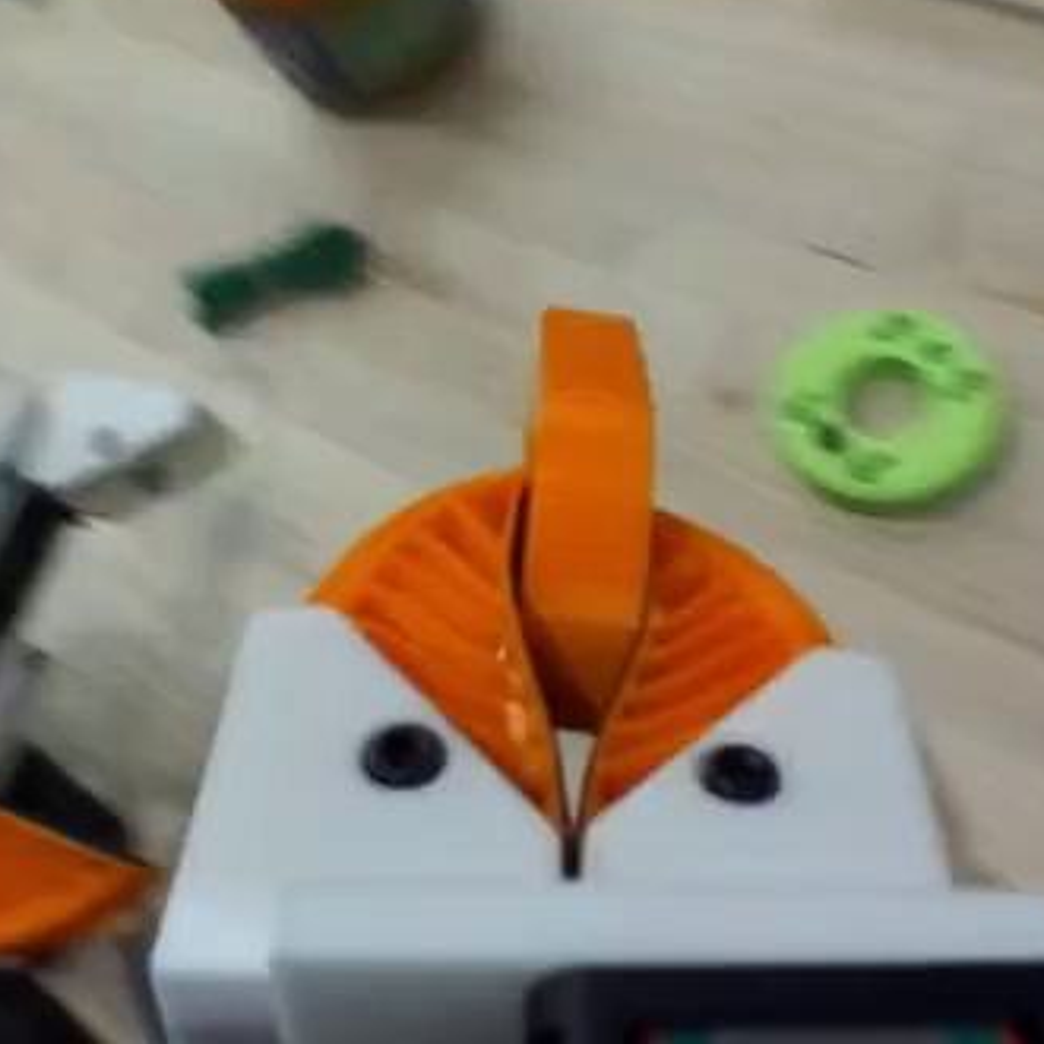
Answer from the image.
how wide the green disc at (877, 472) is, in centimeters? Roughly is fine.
9 cm

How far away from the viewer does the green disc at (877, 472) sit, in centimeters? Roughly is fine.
45 cm

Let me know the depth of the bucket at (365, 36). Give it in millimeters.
608 mm

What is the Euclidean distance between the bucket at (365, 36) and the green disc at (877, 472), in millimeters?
355 mm

